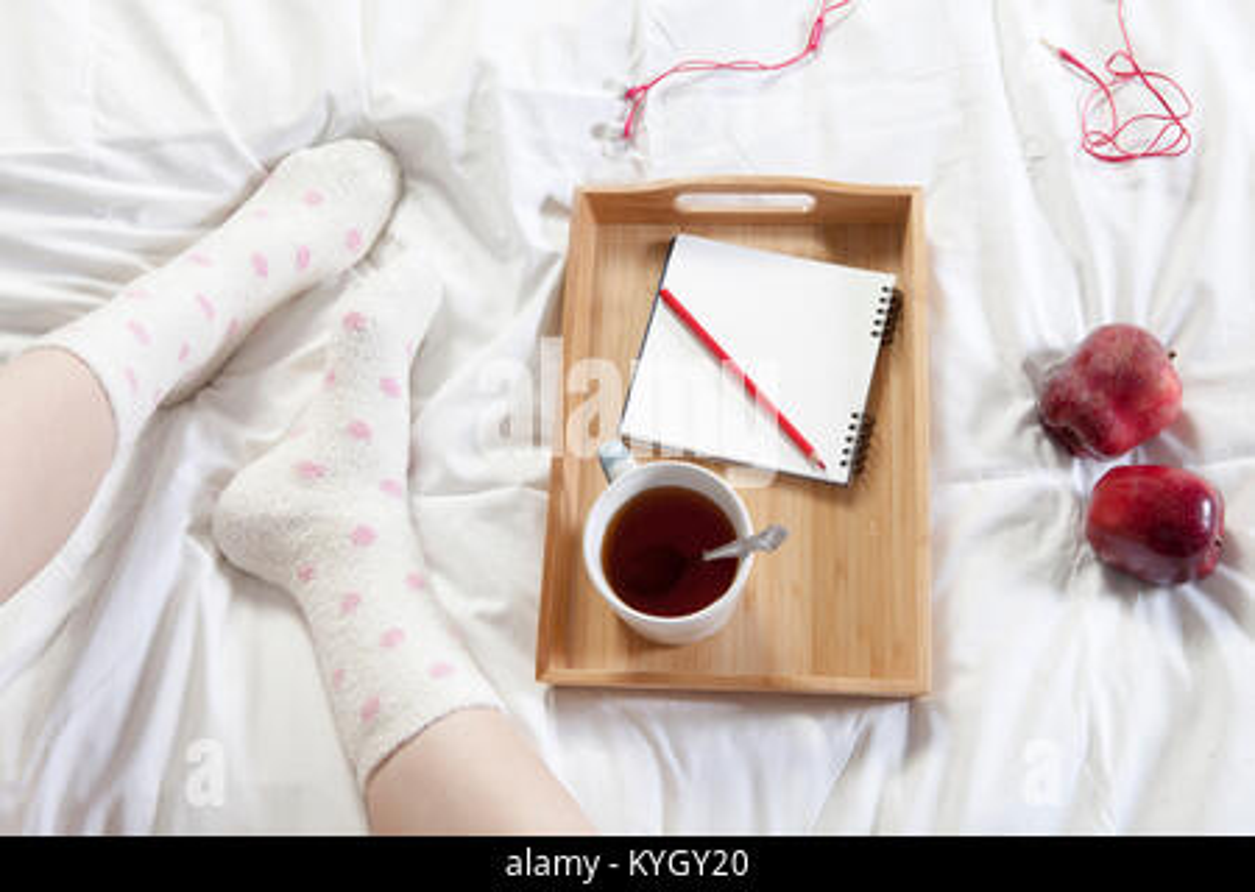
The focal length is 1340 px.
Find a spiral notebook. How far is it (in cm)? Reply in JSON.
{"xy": [771, 347], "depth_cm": 85.9}
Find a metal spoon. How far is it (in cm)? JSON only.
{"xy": [751, 544], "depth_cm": 72.3}
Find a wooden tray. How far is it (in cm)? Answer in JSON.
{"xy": [838, 531], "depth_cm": 82.4}
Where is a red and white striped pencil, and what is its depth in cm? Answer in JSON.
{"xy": [743, 380], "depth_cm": 85.2}
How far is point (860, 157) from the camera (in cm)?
92.0
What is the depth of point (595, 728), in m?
0.807
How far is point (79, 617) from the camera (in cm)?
81.7
